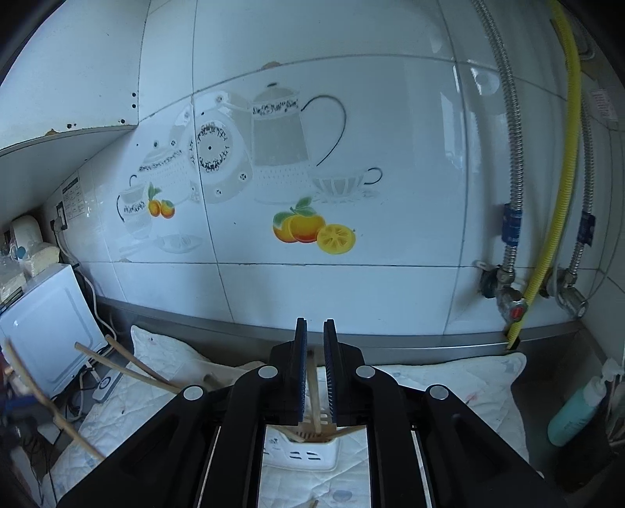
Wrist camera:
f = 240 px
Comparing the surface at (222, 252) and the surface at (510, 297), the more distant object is the surface at (222, 252).
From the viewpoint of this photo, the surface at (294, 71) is 20.6 cm away.
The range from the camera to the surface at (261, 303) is 35.1 cm.
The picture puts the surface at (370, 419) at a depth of 6.5 cm.
